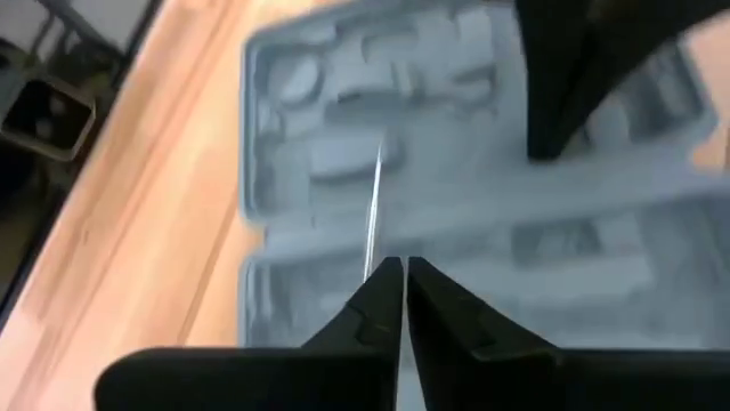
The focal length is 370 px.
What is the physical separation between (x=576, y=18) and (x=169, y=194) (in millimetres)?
234

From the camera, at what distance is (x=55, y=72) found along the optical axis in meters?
0.238

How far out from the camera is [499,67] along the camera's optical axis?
0.185 m

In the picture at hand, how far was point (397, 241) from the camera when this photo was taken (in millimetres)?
179

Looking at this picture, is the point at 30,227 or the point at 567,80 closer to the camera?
the point at 567,80

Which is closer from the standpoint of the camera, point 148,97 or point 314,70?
point 314,70

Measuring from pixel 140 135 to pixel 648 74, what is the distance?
30.1 cm

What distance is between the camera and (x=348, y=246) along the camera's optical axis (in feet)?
0.609

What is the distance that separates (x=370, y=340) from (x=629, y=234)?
0.144 meters

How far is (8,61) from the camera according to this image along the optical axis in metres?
0.218

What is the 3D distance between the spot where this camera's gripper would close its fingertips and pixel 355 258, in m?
0.076

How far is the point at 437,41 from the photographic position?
0.652 ft

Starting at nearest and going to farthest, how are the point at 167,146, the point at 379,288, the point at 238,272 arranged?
the point at 379,288 < the point at 238,272 < the point at 167,146

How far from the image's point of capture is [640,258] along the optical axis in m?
0.149

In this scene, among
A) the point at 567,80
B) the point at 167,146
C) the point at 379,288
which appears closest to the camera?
the point at 379,288

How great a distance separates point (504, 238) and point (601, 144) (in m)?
0.061

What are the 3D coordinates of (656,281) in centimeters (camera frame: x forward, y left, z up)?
(14.4, -11.5, -2.9)

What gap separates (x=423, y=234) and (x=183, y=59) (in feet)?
0.729

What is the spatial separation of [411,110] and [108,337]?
0.724 ft

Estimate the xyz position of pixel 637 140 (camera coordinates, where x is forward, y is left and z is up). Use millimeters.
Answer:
(162, -120, 29)

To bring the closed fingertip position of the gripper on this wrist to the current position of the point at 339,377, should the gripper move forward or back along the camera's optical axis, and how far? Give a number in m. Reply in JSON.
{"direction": "back", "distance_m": 0.075}

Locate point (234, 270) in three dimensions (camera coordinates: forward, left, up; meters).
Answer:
(0.206, 0.074, -0.035)

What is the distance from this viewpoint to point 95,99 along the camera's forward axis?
262mm

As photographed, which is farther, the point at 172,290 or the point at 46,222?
the point at 46,222

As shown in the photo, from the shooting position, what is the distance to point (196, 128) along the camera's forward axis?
245 millimetres

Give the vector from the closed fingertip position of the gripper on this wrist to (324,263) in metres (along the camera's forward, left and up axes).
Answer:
(0.078, 0.032, -0.010)

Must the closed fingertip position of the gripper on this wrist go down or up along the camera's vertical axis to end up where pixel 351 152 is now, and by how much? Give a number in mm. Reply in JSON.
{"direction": "up", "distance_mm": 48}
